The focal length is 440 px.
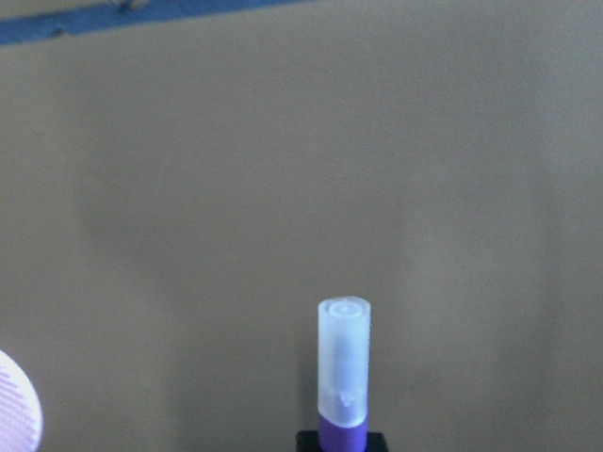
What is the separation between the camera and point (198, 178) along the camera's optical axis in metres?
0.185

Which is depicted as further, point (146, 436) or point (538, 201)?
point (146, 436)

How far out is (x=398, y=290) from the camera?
0.613 feet

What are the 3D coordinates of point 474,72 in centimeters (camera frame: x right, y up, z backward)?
(6.7, 5.9, -16.9)

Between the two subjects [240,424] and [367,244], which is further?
[240,424]

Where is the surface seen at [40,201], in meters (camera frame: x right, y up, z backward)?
(-0.116, 0.010, -0.192)

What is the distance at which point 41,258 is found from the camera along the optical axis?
197 mm

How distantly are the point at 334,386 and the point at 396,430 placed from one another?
0.091 m

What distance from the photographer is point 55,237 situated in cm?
19.5

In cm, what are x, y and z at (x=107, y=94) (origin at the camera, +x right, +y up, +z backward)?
(-8.1, 5.4, -18.1)

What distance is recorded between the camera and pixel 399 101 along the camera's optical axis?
17.3 cm

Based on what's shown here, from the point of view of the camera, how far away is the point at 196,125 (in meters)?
0.181

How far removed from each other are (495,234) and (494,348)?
0.167 feet

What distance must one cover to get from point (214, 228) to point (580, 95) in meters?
0.156

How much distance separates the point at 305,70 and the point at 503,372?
0.154 m

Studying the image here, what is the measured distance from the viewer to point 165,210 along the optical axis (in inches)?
7.43

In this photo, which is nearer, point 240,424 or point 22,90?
point 22,90

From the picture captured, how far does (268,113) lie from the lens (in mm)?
178

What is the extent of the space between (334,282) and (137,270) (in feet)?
0.289

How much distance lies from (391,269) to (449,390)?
0.062m

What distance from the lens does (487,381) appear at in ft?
0.629
